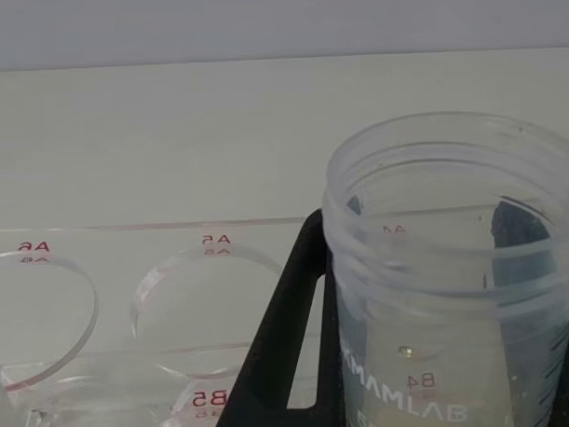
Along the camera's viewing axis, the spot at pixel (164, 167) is 11.5 inches out.
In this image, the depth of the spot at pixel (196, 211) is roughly 10.7 inches.
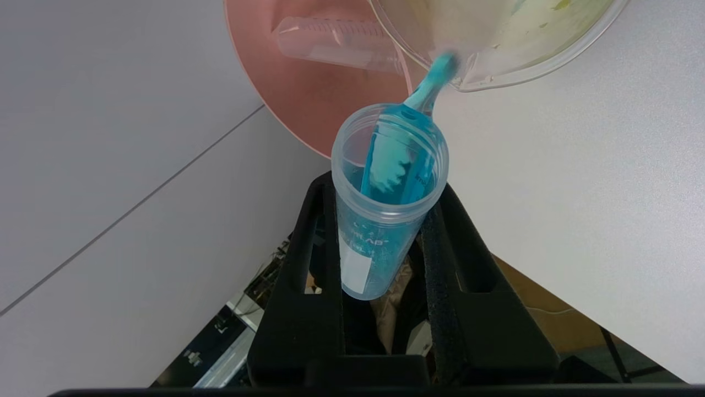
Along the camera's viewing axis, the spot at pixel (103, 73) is 10.1 inches out.
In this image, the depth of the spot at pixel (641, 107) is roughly 7.7 inches.
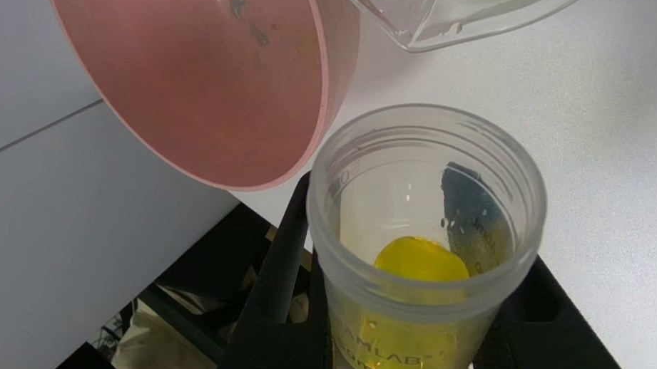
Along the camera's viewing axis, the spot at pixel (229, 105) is 10.3 inches out.
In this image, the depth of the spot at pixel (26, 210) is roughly 15.1 inches.
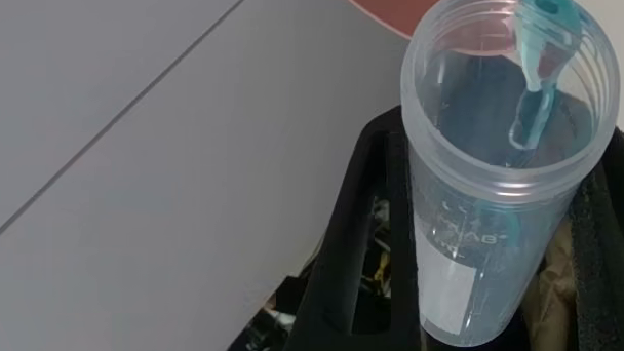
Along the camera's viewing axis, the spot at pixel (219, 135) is 19.4 inches out.
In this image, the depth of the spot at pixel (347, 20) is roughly 21.0 inches.
